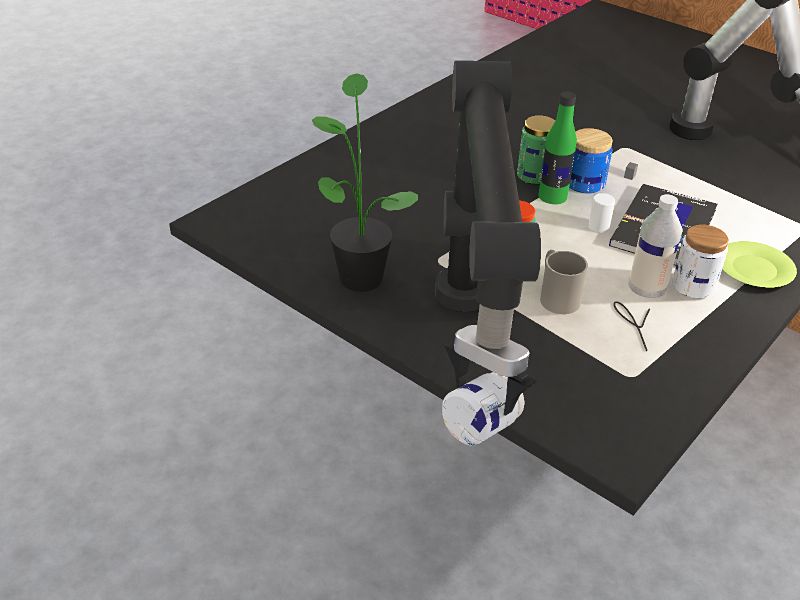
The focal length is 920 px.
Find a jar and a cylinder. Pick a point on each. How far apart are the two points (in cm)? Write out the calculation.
Jar: at (533, 148), depth ≈ 188.6 cm
Cylinder: at (601, 212), depth ≈ 178.0 cm
Gap across the image ≈ 18.4 cm
Depth gap = 188.6 − 178.0 = 10.6 cm
Total distance = √(gap across the image² + depth gap²) = √(18.4² + 10.6²) = 21.2 cm
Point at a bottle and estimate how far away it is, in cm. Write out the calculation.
Position in the image: (656, 250)
Edge pixels: (638, 241), (676, 250)
Span in pixels = √((676 − 638)² + (250 − 241)²) = 39 px
Physical span ≈ 6.6 cm
Distance from the camera = focal length × physical span / span in pixels = 920 × 6.6 / 39 = 155.7 cm
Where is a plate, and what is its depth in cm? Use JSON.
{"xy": [758, 264], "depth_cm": 173.6}
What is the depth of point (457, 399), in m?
1.242
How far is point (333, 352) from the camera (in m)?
2.734
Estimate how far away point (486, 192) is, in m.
1.206
